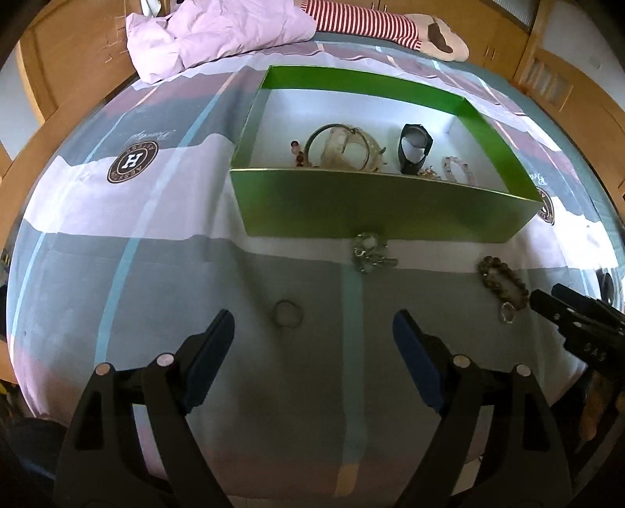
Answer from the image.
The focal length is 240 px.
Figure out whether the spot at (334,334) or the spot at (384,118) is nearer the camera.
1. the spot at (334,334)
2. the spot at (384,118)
1

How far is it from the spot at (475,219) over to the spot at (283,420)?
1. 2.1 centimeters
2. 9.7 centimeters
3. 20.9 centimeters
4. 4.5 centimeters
3

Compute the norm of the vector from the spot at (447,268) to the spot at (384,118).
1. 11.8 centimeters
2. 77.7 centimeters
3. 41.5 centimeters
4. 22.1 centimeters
4

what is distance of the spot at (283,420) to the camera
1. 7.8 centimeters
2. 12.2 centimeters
2

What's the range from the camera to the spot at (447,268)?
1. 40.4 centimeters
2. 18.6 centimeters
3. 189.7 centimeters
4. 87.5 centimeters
2

